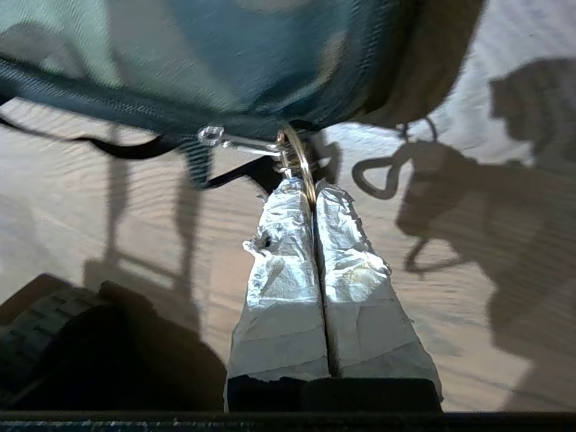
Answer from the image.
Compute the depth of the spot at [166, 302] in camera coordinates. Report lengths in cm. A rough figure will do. Looks like 42 centimeters.
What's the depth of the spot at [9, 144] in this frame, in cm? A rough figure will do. Depth: 43 centimeters.
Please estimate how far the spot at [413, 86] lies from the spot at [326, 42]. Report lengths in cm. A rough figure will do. It comes to 15 centimeters.
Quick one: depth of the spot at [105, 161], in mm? The camera is 380 millimeters from the spot at [105, 161].
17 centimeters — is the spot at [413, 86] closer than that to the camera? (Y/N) N
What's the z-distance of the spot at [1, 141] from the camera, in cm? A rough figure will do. The spot at [1, 141] sits about 43 centimeters away.
